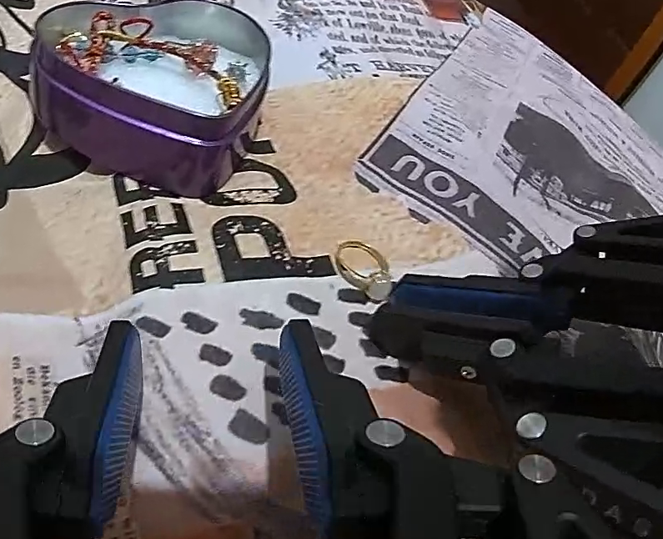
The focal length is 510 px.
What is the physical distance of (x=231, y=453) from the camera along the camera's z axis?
0.124m

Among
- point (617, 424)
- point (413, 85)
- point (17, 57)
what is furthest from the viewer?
point (413, 85)

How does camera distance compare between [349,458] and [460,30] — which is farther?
[460,30]

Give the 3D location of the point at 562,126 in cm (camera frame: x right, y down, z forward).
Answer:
(15.2, -8.4, 29.6)

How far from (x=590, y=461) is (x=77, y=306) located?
0.147 m

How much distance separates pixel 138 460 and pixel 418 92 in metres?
0.227

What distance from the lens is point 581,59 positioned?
5.736ft

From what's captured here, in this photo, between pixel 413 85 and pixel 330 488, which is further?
pixel 413 85

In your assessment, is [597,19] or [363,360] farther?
[597,19]

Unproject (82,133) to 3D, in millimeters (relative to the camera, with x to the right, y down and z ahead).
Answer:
(-88, -48, 163)

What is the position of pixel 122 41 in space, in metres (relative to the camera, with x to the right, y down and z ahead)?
(-0.081, -0.091, 0.178)

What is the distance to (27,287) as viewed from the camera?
14.5cm

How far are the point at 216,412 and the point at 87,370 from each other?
4.0 centimetres

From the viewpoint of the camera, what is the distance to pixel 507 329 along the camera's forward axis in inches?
5.41

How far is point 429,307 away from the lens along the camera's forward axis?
0.527ft

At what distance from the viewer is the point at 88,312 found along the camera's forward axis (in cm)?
14.5

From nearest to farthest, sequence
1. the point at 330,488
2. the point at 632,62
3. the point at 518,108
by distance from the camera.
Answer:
the point at 330,488 → the point at 518,108 → the point at 632,62

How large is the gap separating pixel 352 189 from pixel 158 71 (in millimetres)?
92

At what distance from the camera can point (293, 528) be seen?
0.112m

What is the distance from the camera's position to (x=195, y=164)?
0.167 metres

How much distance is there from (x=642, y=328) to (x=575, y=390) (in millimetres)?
46

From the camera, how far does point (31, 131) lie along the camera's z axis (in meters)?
0.189

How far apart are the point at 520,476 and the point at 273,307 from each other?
102 millimetres
